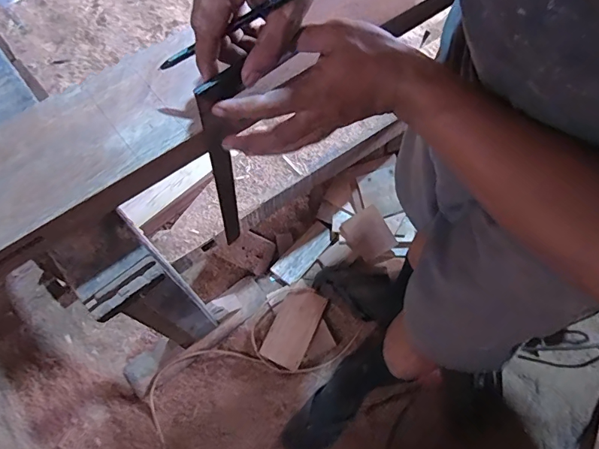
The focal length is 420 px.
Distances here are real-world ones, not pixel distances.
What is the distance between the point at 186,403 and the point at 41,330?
1.460ft

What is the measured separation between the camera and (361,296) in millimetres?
1150

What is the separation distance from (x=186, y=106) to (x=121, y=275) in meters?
0.18

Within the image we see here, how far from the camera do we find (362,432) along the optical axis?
1.01 meters

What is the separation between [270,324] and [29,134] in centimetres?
82.1

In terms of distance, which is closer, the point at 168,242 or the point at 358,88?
the point at 358,88

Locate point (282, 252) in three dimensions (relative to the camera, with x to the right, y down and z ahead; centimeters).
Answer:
(-5.0, 8.1, 121.1)

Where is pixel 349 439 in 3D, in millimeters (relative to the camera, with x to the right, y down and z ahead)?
(120, 513, 1003)

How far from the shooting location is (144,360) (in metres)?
1.08

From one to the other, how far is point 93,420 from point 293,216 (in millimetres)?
713

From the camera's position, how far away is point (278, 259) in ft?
3.94

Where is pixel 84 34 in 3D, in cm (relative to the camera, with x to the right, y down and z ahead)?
(-81.9, -72.6, 160.4)

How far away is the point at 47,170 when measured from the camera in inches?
14.46

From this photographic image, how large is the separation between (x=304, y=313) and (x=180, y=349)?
32.9cm

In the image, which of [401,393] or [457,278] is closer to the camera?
[457,278]

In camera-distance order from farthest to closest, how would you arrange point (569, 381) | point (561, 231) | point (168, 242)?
point (569, 381)
point (168, 242)
point (561, 231)

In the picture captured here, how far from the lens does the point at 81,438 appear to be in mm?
966

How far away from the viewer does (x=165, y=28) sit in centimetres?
160.7

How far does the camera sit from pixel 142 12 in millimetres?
1640

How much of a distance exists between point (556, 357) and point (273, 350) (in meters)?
0.69

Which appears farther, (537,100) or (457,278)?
(457,278)

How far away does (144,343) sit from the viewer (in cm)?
111.7

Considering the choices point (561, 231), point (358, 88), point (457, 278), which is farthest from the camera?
point (457, 278)
